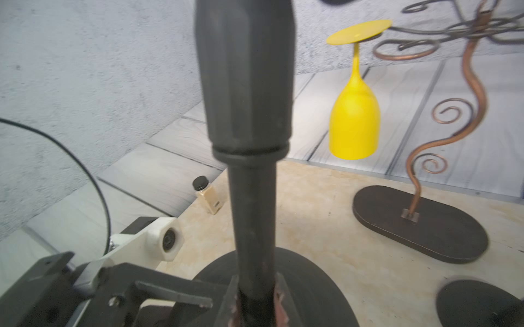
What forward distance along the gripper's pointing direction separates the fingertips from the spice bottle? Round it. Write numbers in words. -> fourteen inches
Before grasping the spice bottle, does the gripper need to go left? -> yes
